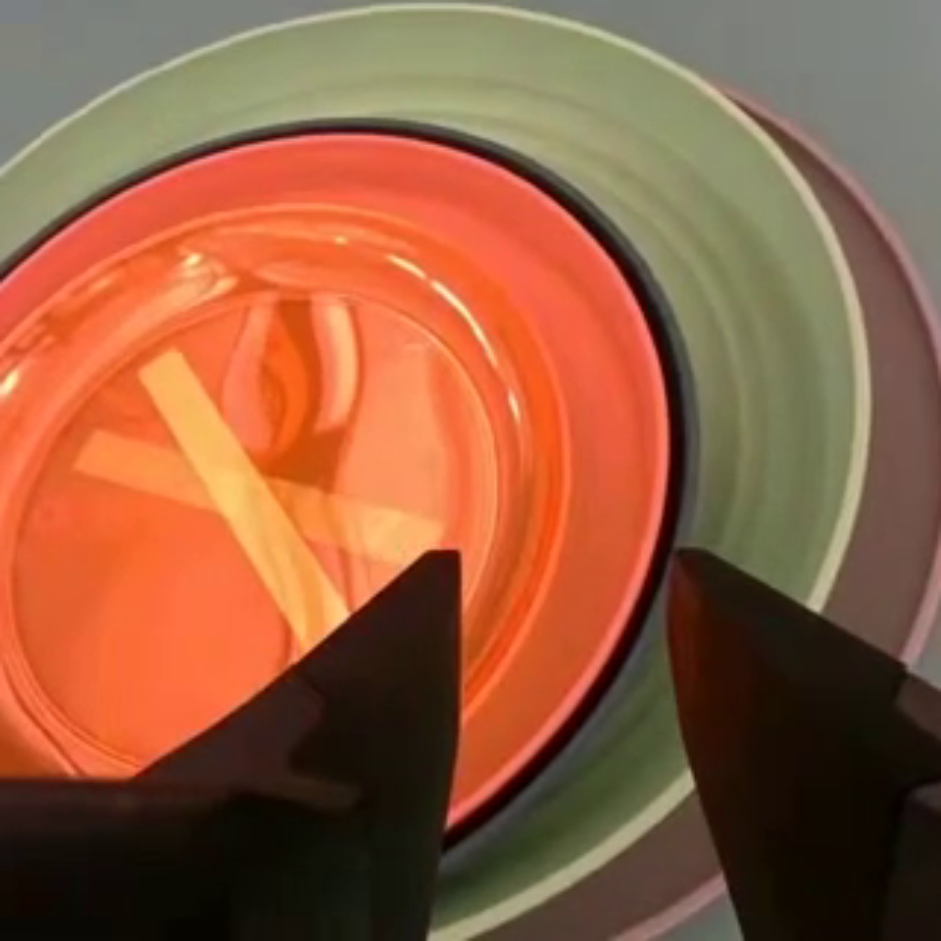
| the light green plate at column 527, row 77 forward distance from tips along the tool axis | 0.191 metres |
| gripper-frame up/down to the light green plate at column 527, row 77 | up 0.055 metres |
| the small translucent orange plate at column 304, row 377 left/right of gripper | left |
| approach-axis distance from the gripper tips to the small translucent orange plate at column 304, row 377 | 0.131 metres |
